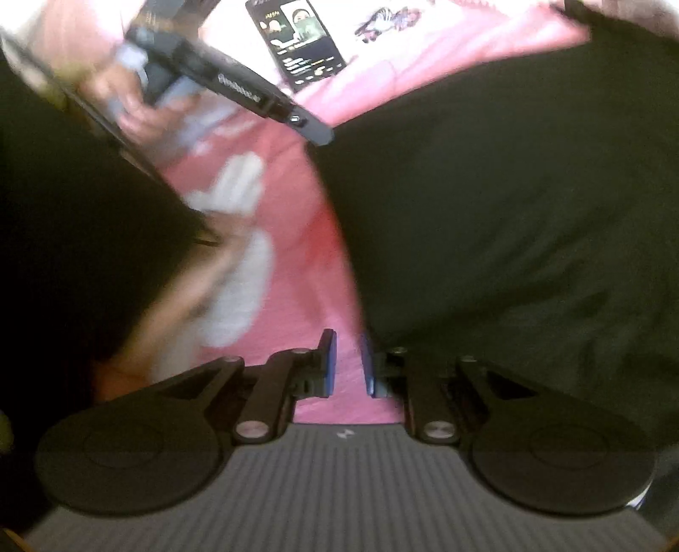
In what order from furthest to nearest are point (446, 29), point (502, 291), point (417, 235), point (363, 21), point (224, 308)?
point (363, 21) → point (446, 29) → point (224, 308) → point (417, 235) → point (502, 291)

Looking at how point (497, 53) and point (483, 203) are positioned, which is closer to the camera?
point (483, 203)

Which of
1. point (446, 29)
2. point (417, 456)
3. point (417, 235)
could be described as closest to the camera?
point (417, 456)

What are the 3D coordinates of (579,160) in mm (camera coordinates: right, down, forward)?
(144, -67, 148)

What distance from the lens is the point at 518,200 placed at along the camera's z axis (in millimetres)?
158

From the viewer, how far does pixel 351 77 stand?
0.941ft

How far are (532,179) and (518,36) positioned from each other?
8.38 inches

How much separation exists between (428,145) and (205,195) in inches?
8.16

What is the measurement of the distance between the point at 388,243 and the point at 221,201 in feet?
0.534

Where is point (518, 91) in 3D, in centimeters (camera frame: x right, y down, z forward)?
(13.4, -13.9, 19.2)

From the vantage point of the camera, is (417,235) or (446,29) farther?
(446,29)

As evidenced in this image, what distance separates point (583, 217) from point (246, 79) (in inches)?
8.29

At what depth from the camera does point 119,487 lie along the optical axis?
0.033 m

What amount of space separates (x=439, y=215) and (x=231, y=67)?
6.07 inches

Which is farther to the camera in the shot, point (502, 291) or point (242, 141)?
point (242, 141)

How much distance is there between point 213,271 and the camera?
22.5 cm

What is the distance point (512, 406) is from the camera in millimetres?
58

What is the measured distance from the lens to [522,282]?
14.1 centimetres

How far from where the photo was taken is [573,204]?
0.463ft

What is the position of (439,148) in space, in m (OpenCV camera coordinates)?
(0.063, -0.081, 0.196)

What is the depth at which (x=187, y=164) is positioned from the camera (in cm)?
33.3

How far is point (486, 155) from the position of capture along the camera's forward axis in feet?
0.586

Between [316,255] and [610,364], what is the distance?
17.8 cm
